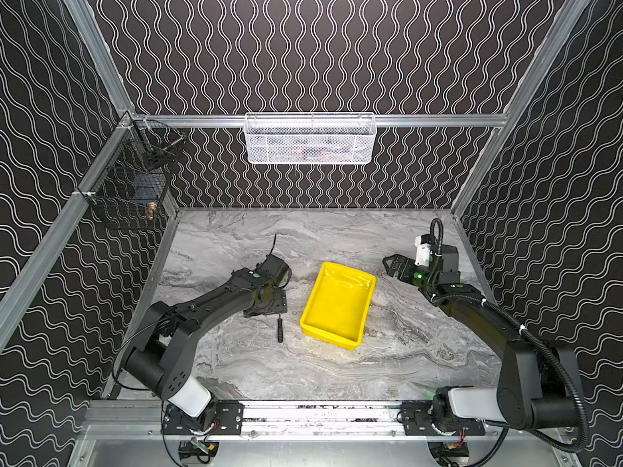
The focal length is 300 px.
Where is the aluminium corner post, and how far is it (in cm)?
(502, 135), 97.2 cm
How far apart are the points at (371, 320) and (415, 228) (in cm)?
44.6
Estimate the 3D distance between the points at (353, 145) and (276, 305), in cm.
51.9
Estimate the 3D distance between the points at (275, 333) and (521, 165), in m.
0.904
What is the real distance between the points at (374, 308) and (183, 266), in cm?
67.2
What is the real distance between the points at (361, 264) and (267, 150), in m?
0.505
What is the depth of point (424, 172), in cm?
113.1
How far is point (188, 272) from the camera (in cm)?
104.5
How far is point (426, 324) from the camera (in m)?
0.924
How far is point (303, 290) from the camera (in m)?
1.001
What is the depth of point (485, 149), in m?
1.041
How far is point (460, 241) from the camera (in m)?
1.129
